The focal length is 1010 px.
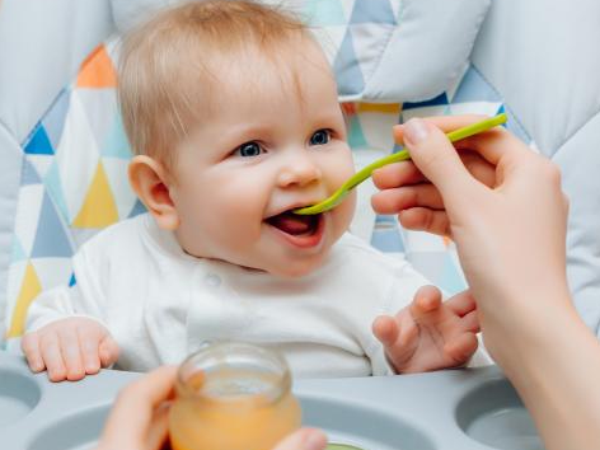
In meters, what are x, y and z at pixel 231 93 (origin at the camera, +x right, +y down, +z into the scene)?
(-0.06, -0.12, 0.90)

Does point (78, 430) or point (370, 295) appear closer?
point (78, 430)

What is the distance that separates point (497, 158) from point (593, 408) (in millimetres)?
217

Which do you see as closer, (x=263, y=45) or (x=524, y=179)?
(x=524, y=179)

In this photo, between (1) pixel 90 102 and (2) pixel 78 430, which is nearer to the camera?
(2) pixel 78 430

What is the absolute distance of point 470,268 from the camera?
71cm

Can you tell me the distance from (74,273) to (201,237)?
16cm

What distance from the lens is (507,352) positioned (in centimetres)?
71

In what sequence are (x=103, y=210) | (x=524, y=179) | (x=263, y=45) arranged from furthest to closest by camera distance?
(x=103, y=210), (x=263, y=45), (x=524, y=179)

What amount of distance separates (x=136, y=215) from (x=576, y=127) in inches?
18.4

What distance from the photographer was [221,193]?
905mm

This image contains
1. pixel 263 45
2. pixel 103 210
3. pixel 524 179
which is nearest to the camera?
pixel 524 179

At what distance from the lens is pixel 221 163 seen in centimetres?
91

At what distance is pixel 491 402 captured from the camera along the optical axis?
0.82m

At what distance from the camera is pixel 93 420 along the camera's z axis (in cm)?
78

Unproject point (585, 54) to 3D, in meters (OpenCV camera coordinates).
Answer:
(0.28, -0.17, 1.01)

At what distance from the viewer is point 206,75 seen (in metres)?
0.91

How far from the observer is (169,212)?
98 centimetres

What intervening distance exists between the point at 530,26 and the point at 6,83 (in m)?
0.55

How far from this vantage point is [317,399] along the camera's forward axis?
0.79 m

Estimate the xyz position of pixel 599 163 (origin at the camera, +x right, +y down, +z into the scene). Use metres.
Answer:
(0.29, -0.06, 0.99)

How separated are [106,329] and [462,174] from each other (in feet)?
1.26

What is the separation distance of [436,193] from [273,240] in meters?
0.16
